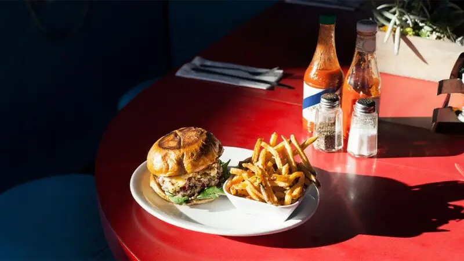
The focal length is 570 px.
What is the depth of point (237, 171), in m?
1.146
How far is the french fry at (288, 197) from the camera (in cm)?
108.9
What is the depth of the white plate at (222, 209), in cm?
116.4
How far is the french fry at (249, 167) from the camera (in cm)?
114.7
